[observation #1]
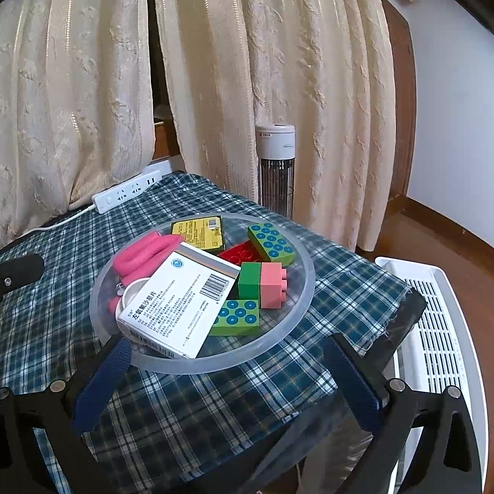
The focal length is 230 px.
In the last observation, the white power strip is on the left.
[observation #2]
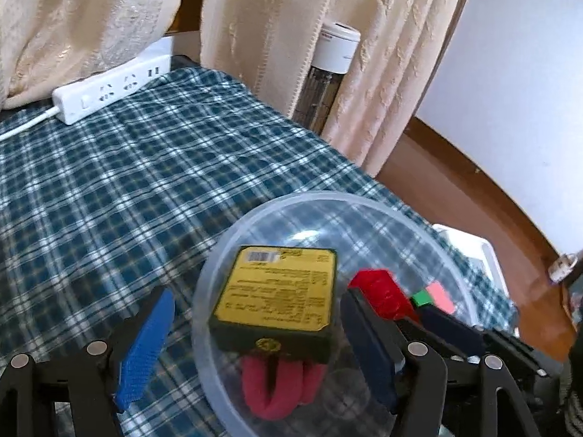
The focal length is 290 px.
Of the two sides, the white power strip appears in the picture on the left.
